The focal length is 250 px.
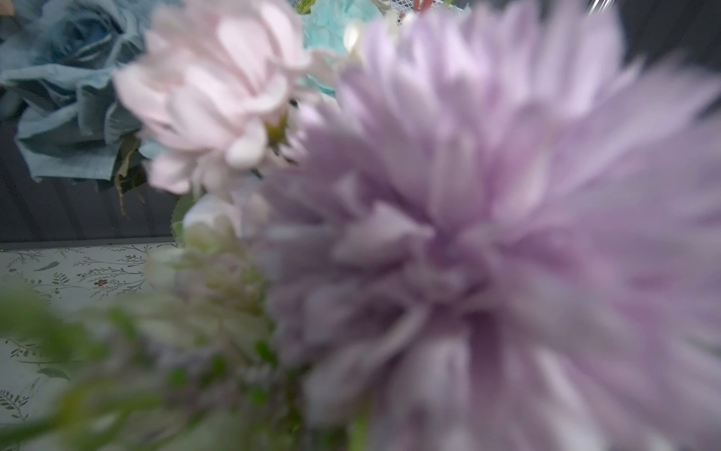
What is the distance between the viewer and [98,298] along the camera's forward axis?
387 millimetres

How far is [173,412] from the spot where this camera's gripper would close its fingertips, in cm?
5.7

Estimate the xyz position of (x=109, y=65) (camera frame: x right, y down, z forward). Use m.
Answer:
(-0.097, -0.058, 0.097)

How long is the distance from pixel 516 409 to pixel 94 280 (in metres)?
0.591

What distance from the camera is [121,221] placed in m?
0.500

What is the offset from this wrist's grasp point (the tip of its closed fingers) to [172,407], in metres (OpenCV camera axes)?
(-0.043, -0.012, -0.036)

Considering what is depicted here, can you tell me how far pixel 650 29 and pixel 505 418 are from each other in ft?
2.727

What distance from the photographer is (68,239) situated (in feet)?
1.560

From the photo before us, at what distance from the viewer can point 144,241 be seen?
1.627 feet

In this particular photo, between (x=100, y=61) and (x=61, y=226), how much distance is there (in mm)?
590

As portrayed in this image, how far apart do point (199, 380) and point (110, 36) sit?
0.419ft

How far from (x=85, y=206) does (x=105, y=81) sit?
1.823 ft

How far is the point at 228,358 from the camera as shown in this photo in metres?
0.062

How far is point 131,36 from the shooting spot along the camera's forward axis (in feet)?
0.331

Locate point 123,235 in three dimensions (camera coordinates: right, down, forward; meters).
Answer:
(-0.485, 0.019, 0.514)

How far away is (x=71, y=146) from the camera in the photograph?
11.4 cm

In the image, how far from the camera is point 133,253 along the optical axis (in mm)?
467

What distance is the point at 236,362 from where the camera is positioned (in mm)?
63

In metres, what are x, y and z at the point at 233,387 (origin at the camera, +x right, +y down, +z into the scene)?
(-0.031, 0.037, 0.061)
